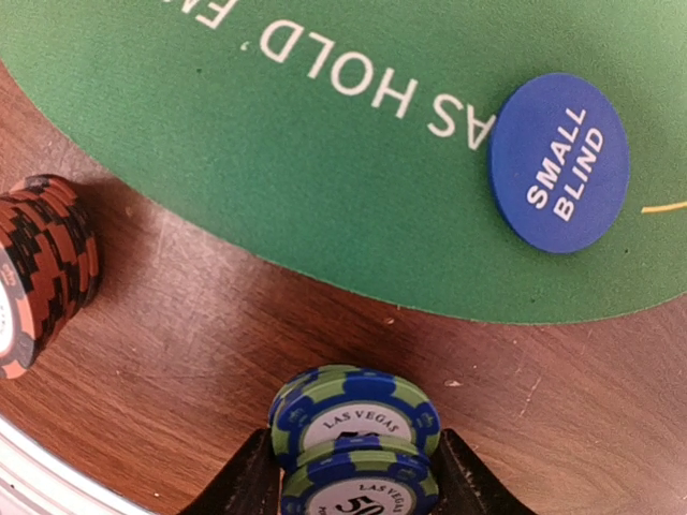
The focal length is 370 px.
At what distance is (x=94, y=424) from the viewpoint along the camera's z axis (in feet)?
0.321

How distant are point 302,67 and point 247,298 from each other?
5.8 centimetres

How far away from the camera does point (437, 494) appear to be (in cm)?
7.3

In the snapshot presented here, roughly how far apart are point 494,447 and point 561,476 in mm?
55

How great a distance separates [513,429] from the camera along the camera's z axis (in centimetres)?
11.1

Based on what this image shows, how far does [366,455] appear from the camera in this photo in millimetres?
69

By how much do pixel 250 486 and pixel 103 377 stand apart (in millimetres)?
62

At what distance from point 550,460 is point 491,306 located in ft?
0.290

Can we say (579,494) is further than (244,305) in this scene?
Yes

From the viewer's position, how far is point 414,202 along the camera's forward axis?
0.278 ft

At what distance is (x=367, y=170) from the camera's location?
0.269 feet

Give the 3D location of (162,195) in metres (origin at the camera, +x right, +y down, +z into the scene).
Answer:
(-0.045, -0.014, 0.079)

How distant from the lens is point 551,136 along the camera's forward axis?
3.13 inches

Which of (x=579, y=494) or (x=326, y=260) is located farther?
(x=579, y=494)

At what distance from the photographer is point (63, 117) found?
7.1 centimetres

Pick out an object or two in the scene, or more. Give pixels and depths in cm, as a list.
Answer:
- blue SMALL BLIND disc (558,161): 8.1 cm
- green mat (268,161): 8.0 cm

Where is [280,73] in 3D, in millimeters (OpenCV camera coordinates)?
(-15, -41, 75)

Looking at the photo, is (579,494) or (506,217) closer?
(506,217)
